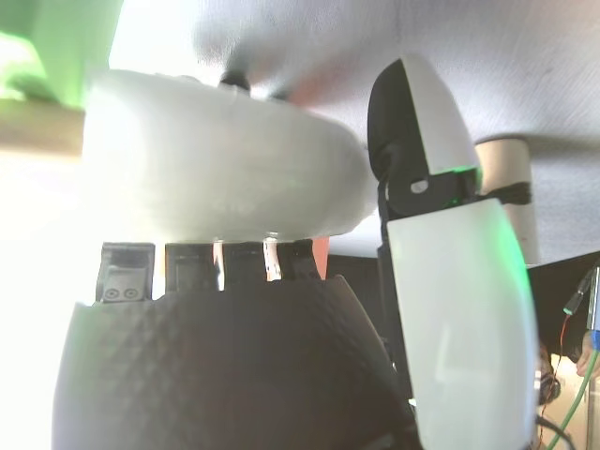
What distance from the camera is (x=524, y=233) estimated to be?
0.15 meters

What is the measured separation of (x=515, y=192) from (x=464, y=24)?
94 mm

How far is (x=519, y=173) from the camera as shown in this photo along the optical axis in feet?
0.51

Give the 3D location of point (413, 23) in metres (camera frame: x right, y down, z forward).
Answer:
(0.039, -0.075, 0.100)

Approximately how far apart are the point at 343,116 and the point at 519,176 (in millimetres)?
99

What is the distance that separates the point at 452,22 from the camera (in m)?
0.10

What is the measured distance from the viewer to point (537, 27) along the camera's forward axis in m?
0.09

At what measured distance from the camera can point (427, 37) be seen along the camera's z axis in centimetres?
10.4

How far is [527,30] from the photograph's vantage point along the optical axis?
0.10 m

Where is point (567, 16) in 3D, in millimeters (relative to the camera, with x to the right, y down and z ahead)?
(86, -73, 88)

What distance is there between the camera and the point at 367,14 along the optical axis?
9.9cm

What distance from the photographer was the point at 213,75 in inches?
5.31

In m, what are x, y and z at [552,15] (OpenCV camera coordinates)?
(0.081, -0.073, 0.089)

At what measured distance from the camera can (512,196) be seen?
15.4 centimetres
